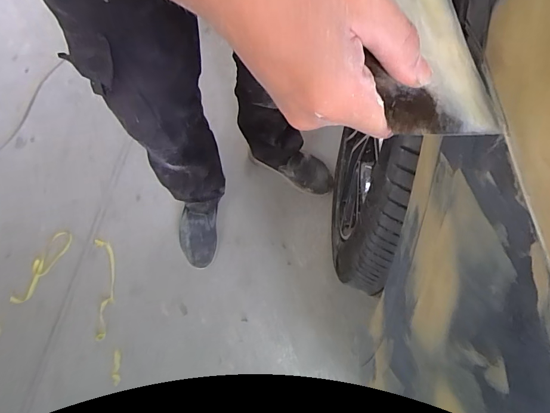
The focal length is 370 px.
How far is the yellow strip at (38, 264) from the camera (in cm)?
102.4
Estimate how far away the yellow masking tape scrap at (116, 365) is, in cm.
93.8
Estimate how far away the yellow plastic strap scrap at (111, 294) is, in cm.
100.8
